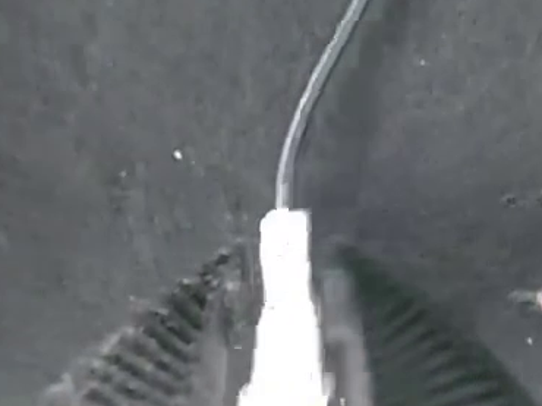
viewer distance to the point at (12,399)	16 cm.
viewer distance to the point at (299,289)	12 cm.
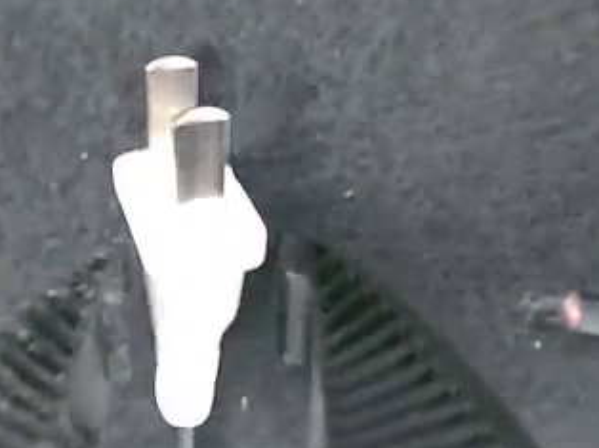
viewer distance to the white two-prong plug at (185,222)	11 cm.
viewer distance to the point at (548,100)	11 cm.
